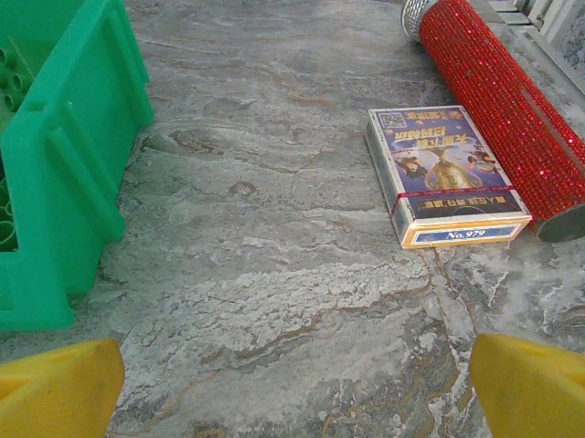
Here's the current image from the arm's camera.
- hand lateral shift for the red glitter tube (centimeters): right: 12
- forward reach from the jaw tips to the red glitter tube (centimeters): 10
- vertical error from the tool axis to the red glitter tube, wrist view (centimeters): up: 3
